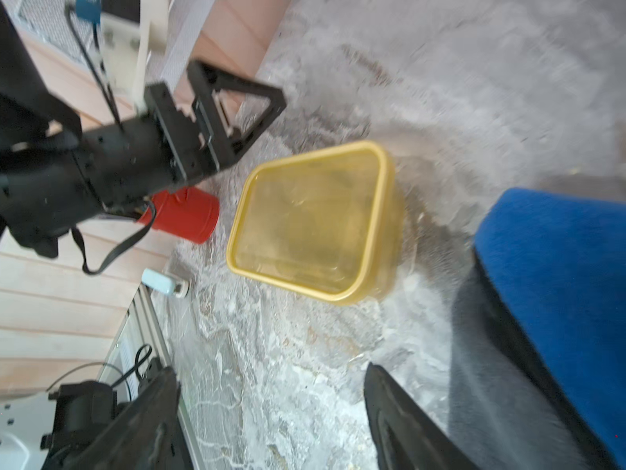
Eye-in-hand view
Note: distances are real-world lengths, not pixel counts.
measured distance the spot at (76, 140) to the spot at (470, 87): 307 mm
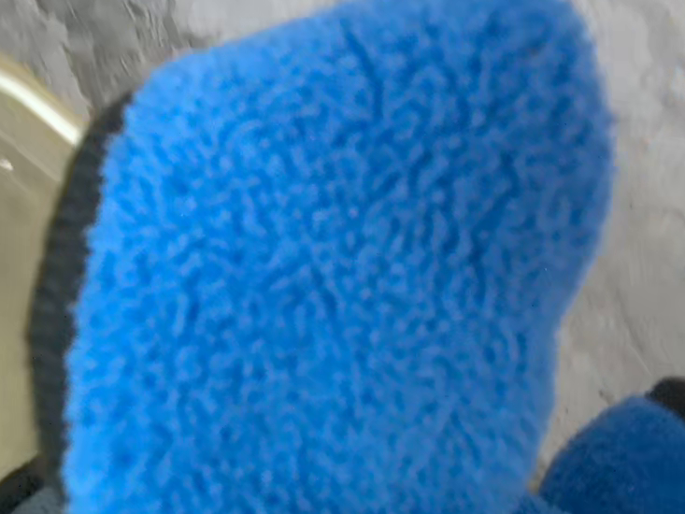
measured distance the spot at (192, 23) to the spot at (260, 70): 239 mm
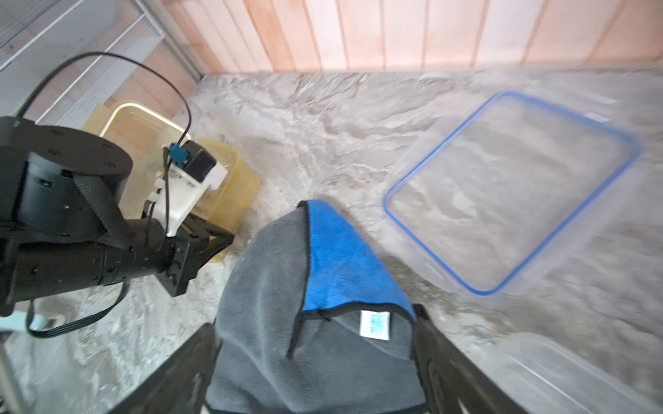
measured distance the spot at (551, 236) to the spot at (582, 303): 61 mm
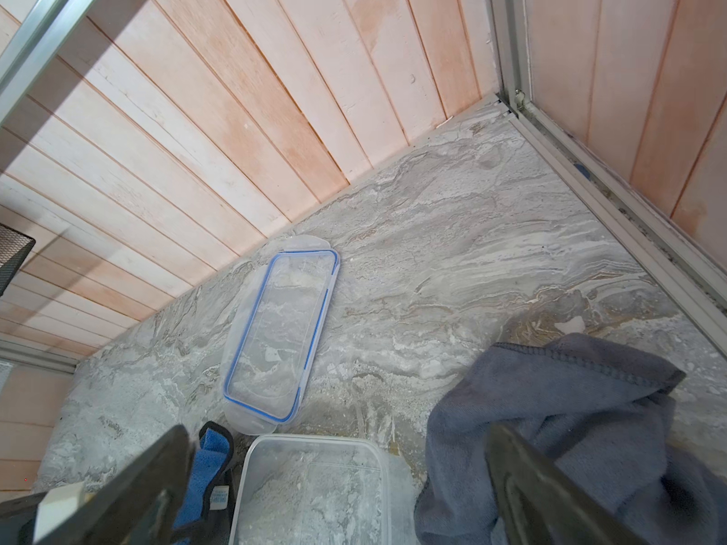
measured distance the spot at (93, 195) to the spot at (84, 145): 92 mm
